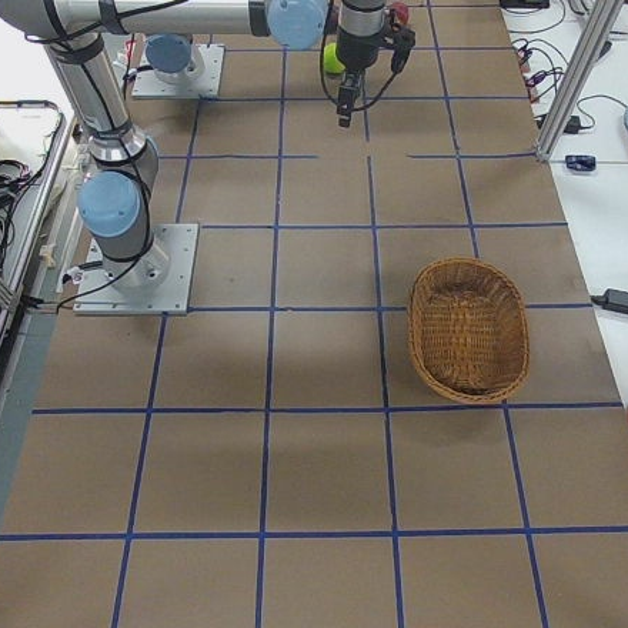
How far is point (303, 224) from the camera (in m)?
1.30
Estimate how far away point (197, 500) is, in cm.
97.9
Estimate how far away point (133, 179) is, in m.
1.08
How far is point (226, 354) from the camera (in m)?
1.13
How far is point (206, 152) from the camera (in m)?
1.44
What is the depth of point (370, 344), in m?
1.14
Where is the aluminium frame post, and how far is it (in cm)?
(595, 34), 110.8 cm
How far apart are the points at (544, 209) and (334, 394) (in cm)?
73.2
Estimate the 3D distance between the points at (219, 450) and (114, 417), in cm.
22.6
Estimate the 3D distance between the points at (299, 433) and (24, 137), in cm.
222.1
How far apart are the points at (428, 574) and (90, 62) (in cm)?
105.4
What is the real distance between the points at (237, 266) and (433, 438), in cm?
59.7
